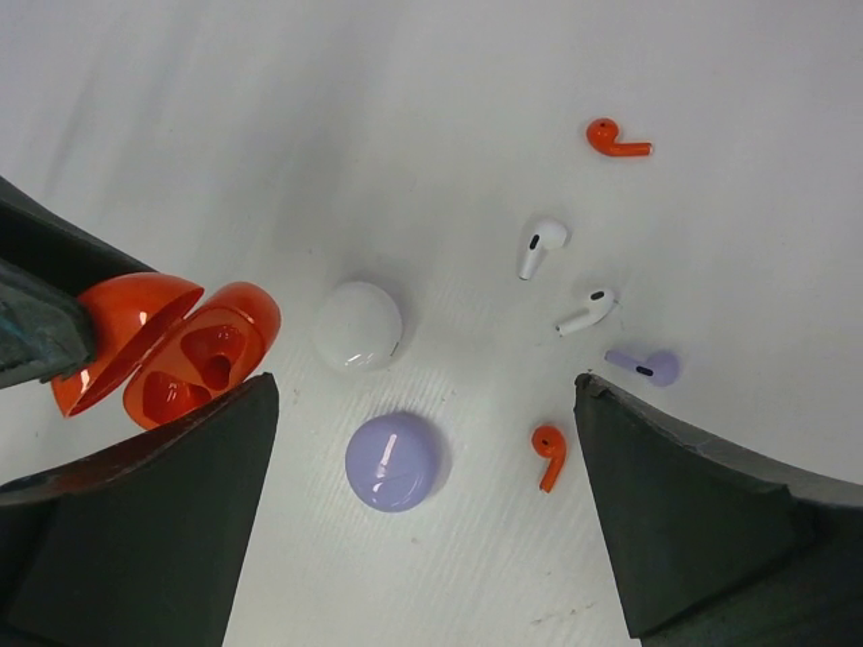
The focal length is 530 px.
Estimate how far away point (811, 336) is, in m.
0.23
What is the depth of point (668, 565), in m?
0.09
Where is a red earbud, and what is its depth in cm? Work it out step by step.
Position in the image: (549, 444)
Endpoints: (546, 426), (556, 479)
Size in the image = √((556 - 546)² + (479 - 426)²) = 54 px
Real size ≈ 2.6 cm
Depth = focal length · real size / size in the image = 530 · 2.6 / 54 = 25.5 cm
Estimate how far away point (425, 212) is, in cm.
28.7
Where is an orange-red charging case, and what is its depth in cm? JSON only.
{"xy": [186, 360], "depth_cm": 12.7}
